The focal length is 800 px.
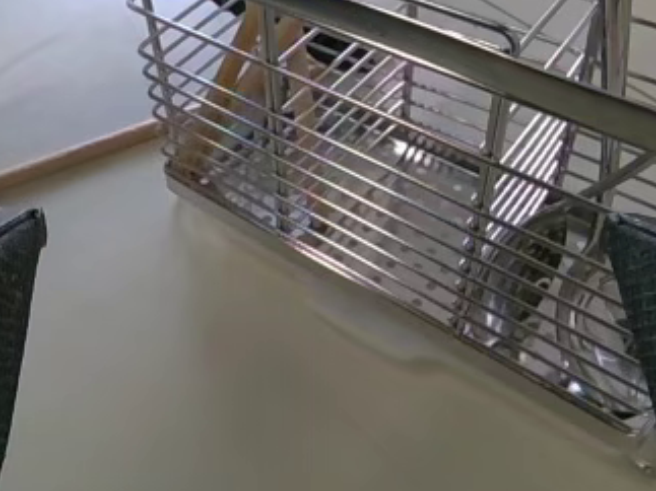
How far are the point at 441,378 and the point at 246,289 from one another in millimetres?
83

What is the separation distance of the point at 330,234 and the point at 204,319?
62 mm

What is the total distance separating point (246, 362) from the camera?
305mm

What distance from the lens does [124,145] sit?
374 mm

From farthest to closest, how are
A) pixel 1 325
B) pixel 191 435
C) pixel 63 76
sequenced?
pixel 63 76, pixel 191 435, pixel 1 325

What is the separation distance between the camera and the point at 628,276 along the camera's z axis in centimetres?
10.5

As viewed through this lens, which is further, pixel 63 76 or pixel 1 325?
pixel 63 76

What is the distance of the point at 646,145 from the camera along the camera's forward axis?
0.574 feet

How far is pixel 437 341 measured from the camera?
0.31 m

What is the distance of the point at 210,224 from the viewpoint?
1.146 ft

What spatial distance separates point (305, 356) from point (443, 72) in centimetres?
15.0

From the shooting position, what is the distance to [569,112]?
178 mm

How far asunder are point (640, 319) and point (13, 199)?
312 mm

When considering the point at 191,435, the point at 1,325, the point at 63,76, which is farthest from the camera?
the point at 63,76

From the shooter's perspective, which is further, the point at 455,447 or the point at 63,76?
the point at 63,76

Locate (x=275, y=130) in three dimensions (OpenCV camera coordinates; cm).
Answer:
(-1.9, -4.0, 27.9)

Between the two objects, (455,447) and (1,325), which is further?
(455,447)

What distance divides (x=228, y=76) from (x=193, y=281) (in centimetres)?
8.8

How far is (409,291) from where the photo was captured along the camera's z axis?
0.32 m

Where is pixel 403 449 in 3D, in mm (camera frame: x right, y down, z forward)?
(24, 69, 285)

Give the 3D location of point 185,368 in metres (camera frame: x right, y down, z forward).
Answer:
(-0.055, 0.047, 0.303)

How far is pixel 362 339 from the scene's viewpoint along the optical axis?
1.027 feet

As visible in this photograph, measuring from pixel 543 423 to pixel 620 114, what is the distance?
0.492 feet
